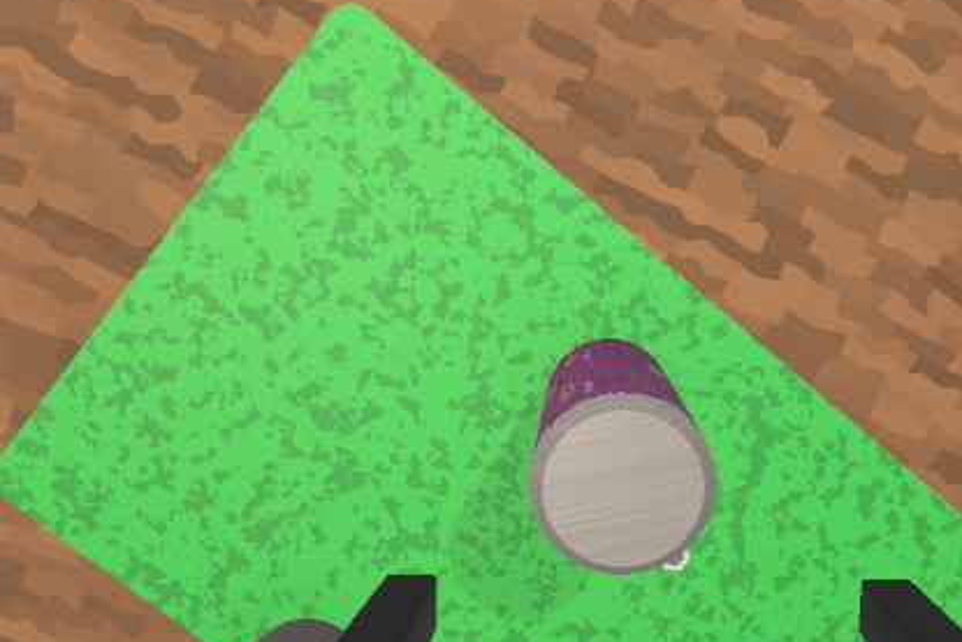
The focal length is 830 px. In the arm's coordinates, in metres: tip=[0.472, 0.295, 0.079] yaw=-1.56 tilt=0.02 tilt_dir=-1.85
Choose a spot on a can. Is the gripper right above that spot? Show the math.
Can: pixel (620, 462)
Where the gripper would land: (627, 491)
Gap right in the image: about -0.002 m
Gap up in the image: about 0.008 m
Image right, in the arm's axes = (cos(yaw), sin(yaw)) = (cos(-1.56), sin(-1.56)) = (0.011, -1.000)
Image up, in the arm's axes = (-sin(yaw), cos(yaw)) = (1.000, 0.011)
Move = gap right * image right + gap up * image up = -0.002 * (0.011, -1.000) + 0.008 * (1.000, 0.011) = (0.008, 0.002) m
Goal = tip + move = (0.472, 0.295) + (0.008, 0.002) = (0.480, 0.297) m
Distance to move = sqrt(0.008^2 + 0.002^2) = 0.008 m
Lined up (within 0.02 m)? 0.008 < 0.02, so yes
